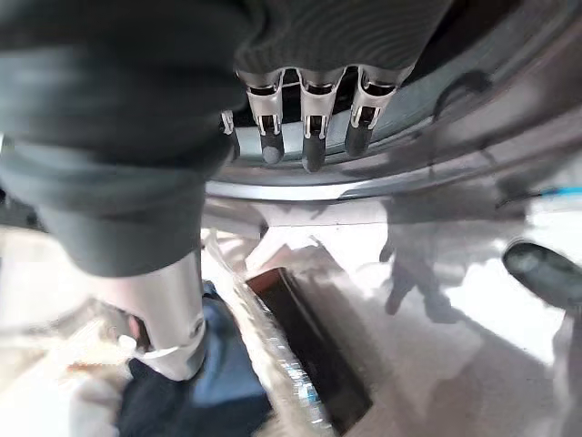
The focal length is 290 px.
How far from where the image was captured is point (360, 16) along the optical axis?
6.2cm

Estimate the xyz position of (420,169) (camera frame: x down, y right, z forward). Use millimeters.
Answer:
(-67, 154, 309)

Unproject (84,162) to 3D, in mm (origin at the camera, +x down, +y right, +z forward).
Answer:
(-13, -35, 53)

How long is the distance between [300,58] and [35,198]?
69 mm

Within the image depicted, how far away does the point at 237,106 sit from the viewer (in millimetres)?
64

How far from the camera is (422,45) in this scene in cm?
7.5

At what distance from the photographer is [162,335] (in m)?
0.089

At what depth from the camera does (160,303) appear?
0.082 m

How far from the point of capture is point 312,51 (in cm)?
7.2

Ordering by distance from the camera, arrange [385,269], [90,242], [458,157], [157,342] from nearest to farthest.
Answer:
[90,242], [157,342], [458,157], [385,269]

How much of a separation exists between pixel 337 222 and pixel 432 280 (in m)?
0.215

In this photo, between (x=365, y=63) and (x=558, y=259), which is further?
(x=558, y=259)

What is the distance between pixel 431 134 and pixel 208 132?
23.9 cm

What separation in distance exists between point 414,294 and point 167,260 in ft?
1.715

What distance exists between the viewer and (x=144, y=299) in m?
0.079

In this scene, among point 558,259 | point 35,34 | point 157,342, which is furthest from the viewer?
point 558,259

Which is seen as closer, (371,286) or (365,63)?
(365,63)

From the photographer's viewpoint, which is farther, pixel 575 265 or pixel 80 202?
pixel 575 265

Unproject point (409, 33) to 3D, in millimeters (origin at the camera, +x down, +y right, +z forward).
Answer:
(-48, 32, 69)

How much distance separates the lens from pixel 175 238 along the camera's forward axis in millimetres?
72

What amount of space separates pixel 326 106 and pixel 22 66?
0.124 meters

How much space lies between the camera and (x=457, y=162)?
0.921ft
